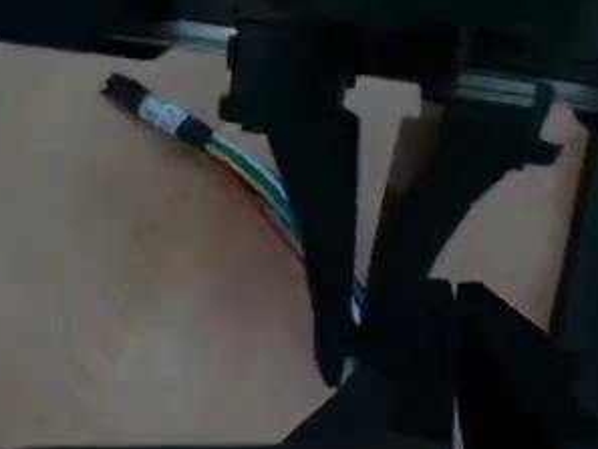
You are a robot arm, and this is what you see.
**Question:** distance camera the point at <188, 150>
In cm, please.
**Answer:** 26.3 cm.

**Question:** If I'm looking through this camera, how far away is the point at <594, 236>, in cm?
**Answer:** 26.8 cm.

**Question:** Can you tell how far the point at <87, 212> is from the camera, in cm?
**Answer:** 25.2 cm.

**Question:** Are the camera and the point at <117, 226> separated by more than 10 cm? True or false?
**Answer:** True.

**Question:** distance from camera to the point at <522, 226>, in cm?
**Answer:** 27.0 cm.

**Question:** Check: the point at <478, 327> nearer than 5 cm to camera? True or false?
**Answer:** False.

